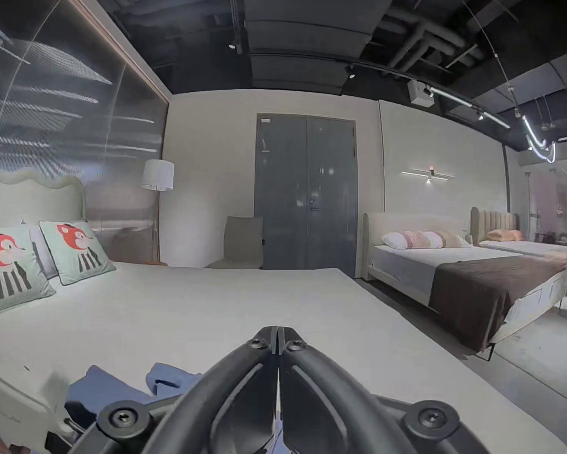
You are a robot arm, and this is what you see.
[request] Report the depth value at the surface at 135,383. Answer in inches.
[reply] 11.5 inches
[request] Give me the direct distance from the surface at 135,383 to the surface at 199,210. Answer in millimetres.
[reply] 2717 millimetres
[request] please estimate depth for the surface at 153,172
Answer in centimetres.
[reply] 202.9 centimetres
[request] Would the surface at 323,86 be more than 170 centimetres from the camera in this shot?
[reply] yep
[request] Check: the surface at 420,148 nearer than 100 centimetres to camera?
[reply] nope
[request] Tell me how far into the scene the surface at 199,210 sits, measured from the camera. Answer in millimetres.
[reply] 2821 millimetres
